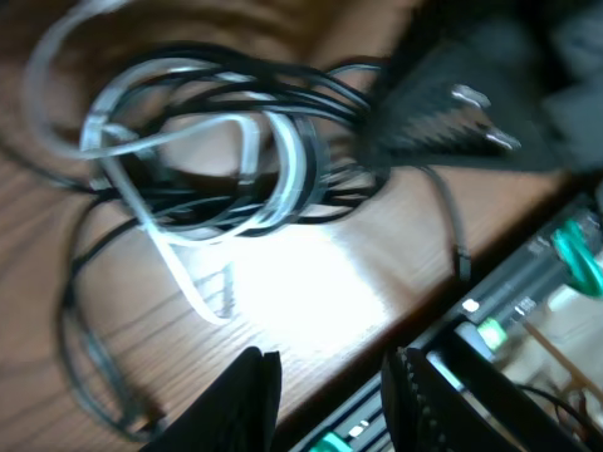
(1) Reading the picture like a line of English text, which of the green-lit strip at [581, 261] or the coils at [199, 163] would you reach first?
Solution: the coils
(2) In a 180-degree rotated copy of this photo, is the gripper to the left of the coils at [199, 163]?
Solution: yes
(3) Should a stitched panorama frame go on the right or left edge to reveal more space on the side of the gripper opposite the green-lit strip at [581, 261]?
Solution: left
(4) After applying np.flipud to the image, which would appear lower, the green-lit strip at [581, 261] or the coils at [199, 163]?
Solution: the coils
